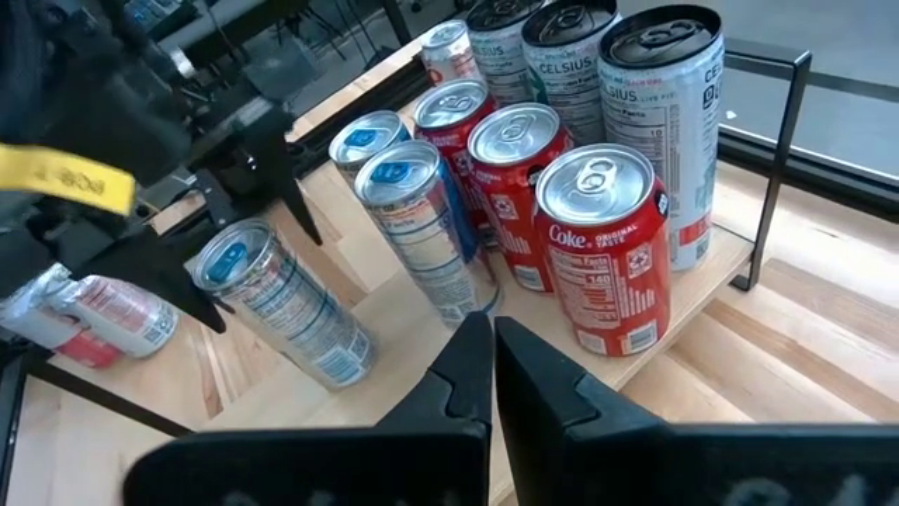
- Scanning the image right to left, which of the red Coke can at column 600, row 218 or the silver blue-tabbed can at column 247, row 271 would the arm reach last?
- the silver blue-tabbed can
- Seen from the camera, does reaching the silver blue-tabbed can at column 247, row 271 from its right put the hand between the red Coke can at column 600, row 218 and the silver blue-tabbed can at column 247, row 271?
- yes
